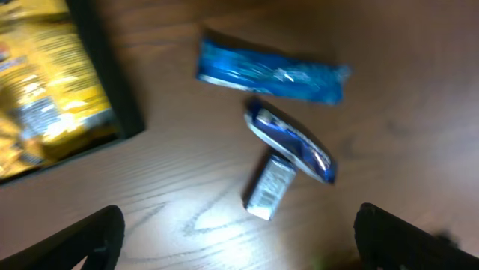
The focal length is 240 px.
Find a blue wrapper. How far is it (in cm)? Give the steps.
Location: (248, 70)
Endpoints: (199, 60), (342, 86)
Size in pixels = √((342 - 199)² + (86 - 60)²) = 145 px
Real size ≈ 17.2 cm
Depth = focal length · real size / size in pixels = 240 · 17.2 / 145 = 28.5 cm
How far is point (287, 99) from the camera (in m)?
0.316
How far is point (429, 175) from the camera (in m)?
0.358
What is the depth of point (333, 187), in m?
0.340
